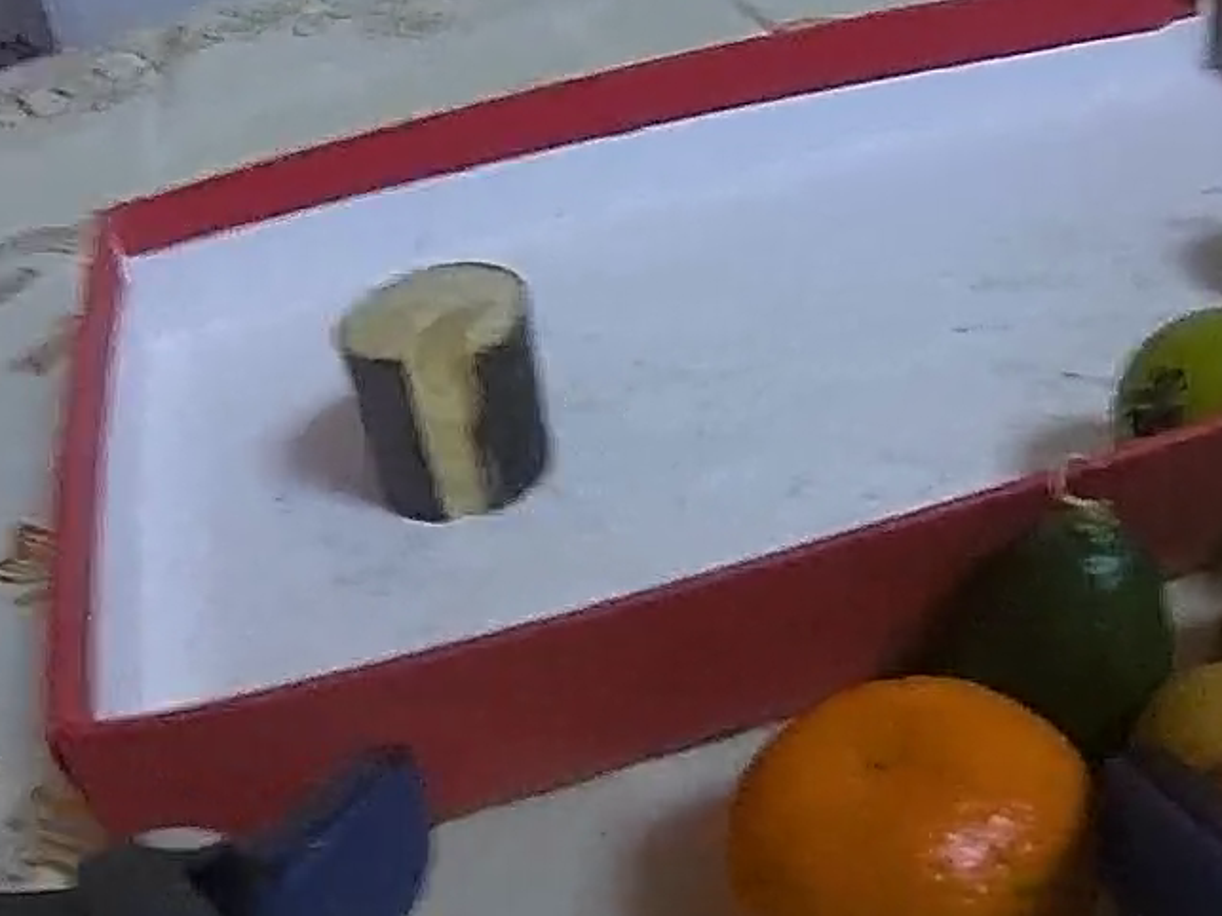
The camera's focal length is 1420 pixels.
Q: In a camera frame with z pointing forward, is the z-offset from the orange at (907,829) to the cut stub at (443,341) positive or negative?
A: positive
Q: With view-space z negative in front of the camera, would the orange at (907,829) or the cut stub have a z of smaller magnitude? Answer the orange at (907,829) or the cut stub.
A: the orange
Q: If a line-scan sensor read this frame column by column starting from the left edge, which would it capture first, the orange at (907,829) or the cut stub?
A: the cut stub
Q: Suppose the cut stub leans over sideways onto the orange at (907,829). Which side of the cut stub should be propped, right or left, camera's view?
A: right
